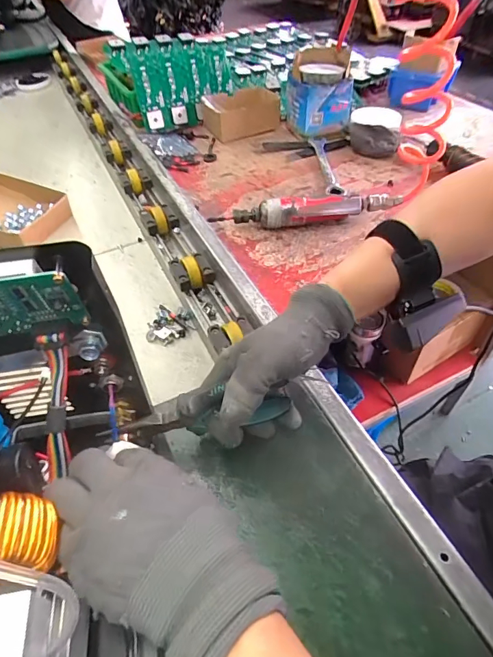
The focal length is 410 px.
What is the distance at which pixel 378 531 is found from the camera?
31.6 cm

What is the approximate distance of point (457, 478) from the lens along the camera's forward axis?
44.6 cm

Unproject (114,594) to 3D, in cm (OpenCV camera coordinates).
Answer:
(-6.9, 13.8, 21.2)

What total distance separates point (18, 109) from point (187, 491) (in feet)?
4.048

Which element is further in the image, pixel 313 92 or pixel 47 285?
pixel 313 92

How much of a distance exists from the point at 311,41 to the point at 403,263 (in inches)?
40.10

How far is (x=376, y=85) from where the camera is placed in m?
0.891

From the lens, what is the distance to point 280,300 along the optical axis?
1.632ft

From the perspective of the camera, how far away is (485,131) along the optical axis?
0.740 metres

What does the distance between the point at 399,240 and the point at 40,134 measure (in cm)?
102.1

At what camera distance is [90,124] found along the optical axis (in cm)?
95.0

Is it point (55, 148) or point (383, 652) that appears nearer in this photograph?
point (383, 652)

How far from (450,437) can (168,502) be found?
1191mm

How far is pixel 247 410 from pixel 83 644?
16.8 cm

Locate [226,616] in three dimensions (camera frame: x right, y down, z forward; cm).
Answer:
(-1.0, 14.1, 20.0)

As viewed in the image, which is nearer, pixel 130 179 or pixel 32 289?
pixel 32 289

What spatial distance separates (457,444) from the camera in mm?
1197

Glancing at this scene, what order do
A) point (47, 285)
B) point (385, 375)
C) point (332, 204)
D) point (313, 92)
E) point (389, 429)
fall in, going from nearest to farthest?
point (47, 285)
point (332, 204)
point (313, 92)
point (385, 375)
point (389, 429)

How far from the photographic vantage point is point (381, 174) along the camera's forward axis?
70.2 centimetres

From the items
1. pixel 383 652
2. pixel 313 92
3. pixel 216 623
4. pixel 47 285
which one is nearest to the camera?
pixel 216 623

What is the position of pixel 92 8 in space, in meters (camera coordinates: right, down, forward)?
(-0.515, -1.068, 1.361)

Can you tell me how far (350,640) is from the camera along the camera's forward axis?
271 mm

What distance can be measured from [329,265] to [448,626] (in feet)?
1.296
